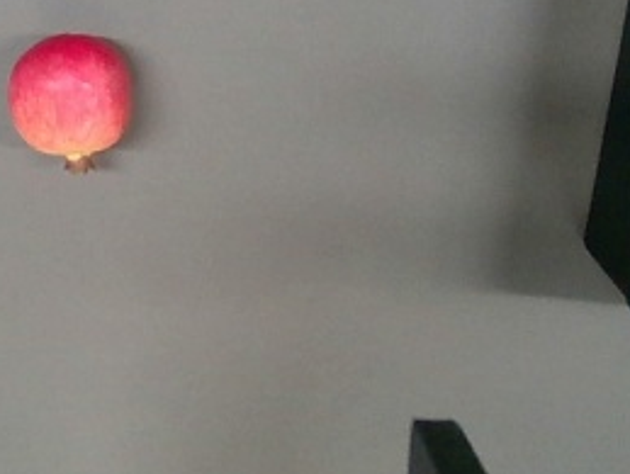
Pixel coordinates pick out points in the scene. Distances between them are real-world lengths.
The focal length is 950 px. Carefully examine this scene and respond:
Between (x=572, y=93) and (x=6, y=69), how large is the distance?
1.241ft

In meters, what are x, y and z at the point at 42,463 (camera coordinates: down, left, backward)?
(0.165, 0.200, -0.694)

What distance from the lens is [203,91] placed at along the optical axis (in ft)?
2.033

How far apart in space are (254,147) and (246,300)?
110 mm

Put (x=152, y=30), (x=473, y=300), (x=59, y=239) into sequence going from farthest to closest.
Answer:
(x=473, y=300) > (x=59, y=239) > (x=152, y=30)

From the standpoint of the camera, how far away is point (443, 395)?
0.705m

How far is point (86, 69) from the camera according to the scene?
54.7 centimetres

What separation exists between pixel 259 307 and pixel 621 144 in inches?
10.26

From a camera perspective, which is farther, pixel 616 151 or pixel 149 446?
pixel 149 446

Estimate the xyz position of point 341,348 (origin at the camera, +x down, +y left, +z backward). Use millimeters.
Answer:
(77, -17, -687)

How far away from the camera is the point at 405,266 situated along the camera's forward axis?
0.672 metres

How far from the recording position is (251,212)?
0.649 meters

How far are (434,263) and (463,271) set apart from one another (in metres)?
0.021

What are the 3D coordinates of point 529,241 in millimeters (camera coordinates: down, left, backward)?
(1, -144, -675)

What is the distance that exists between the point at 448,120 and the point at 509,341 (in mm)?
166

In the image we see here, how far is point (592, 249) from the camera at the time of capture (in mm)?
663

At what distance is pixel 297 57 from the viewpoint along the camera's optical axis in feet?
2.029

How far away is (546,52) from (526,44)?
0.014 metres

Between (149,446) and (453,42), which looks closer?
(453,42)

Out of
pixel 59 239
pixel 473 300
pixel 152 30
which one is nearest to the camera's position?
pixel 152 30

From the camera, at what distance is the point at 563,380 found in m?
0.710

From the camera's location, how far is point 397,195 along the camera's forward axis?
2.150ft
